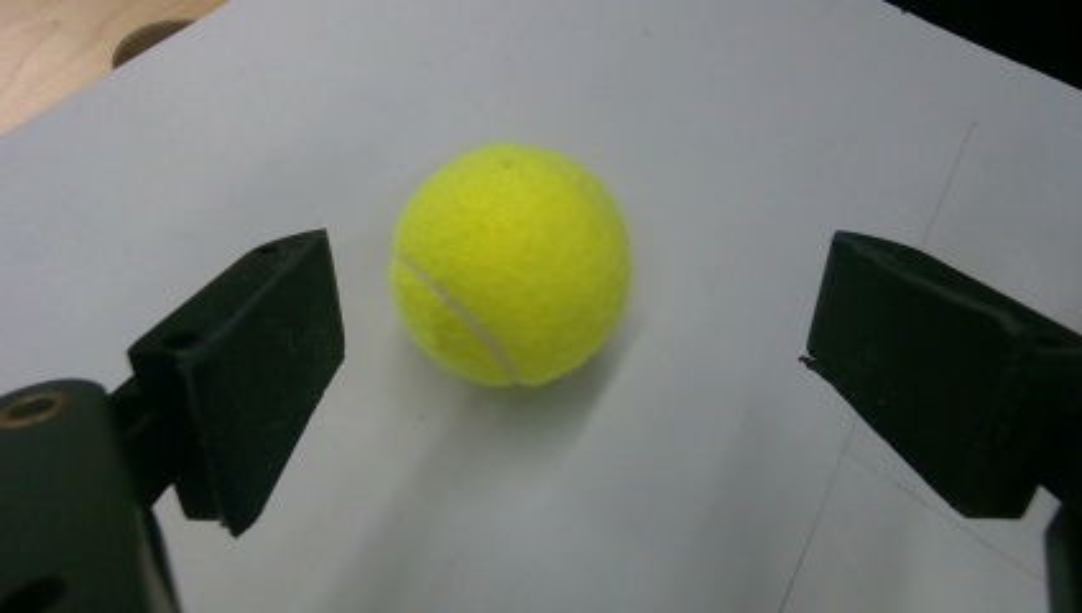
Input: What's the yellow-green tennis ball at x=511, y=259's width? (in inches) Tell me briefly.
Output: The true width of the yellow-green tennis ball at x=511, y=259 is 2.4 in.
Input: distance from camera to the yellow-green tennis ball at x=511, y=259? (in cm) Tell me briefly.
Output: Looking through the camera, the yellow-green tennis ball at x=511, y=259 is about 12.7 cm away.
